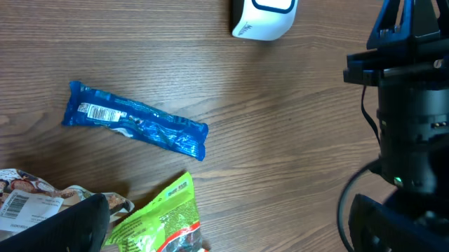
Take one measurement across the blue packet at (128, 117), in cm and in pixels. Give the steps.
Real span ≈ 18.7 cm
Endpoints: (68, 102), (205, 138)
Span in the image = √((205 - 68)² + (138 - 102)²) = 142 px
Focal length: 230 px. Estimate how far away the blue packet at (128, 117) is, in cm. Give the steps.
Distance = focal length · real span / span in the image = 230 · 18.7 / 142 = 30.3 cm
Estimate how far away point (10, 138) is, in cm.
28.1
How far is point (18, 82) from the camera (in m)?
0.28
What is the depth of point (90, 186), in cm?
31.6
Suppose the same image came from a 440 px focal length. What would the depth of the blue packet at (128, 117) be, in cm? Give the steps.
Distance = focal length · real span / span in the image = 440 · 18.7 / 142 = 57.9 cm
